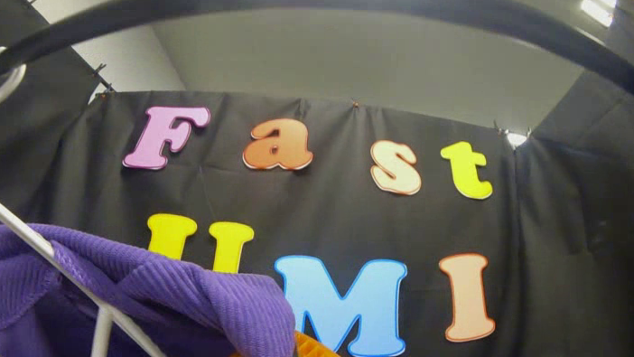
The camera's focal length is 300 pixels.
Prompt: Could you work out the distance between the point at (274, 40) and the point at (396, 237)?
[A] 56 centimetres
[B] 198 centimetres
[C] 30 centimetres
[D] 105 centimetres
Response: [B]

Prompt: Could you work out the distance between the point at (151, 224) and the point at (368, 329)?
[A] 38 centimetres
[B] 67 centimetres
Response: [B]

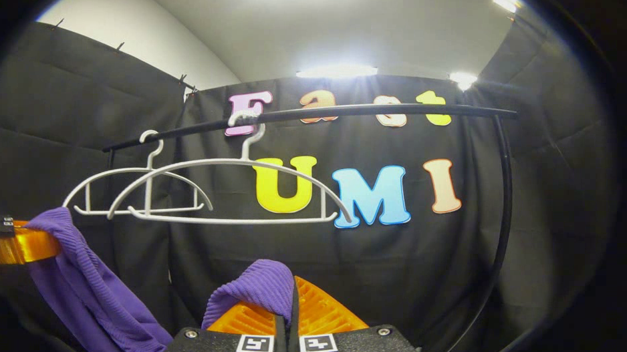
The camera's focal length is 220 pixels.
Prompt: Could you work out the distance between the point at (271, 138) and the point at (411, 106)?
[A] 303 centimetres
[B] 46 centimetres
[C] 162 centimetres
[D] 86 centimetres
Response: [D]

Prompt: Could you work out the distance between the point at (343, 236) and the point at (210, 155)?
[A] 164 centimetres
[B] 82 centimetres
Response: [B]

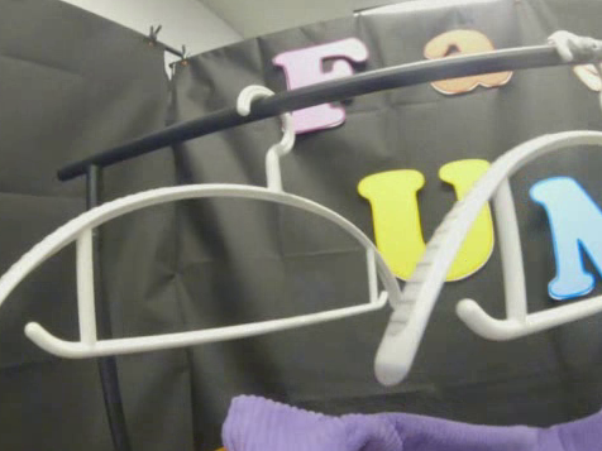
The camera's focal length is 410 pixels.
Prompt: Could you work out the distance between the point at (67, 94) and the point at (225, 312)?
[A] 81 centimetres
[B] 233 centimetres
[C] 394 centimetres
[D] 138 centimetres
Response: [A]

Prompt: Could you work out the distance between the point at (47, 375) and the point at (529, 37)?
[A] 108 centimetres
[B] 74 centimetres
[C] 229 centimetres
[D] 157 centimetres
Response: [D]

